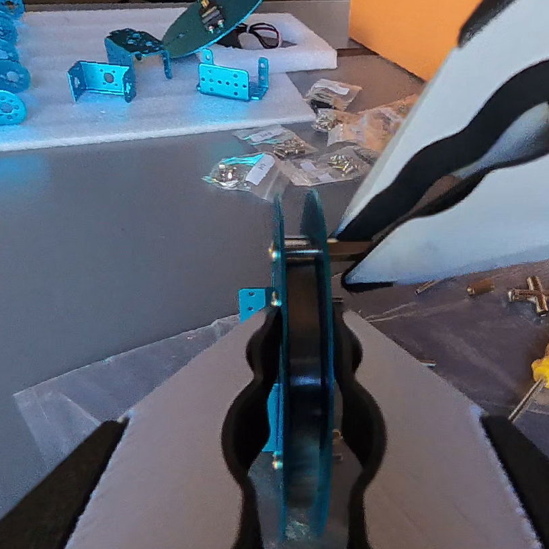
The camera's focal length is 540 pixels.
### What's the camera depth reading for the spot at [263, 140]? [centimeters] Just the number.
44.4

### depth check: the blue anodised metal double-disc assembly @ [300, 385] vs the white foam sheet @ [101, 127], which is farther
white foam sheet

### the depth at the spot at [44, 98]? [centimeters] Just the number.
48.3

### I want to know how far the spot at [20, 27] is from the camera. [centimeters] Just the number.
60.0

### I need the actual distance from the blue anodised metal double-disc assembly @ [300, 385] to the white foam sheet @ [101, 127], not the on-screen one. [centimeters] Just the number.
36.9

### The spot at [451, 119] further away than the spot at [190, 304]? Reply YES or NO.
NO.

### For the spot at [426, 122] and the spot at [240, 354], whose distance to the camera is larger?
spot at [426, 122]

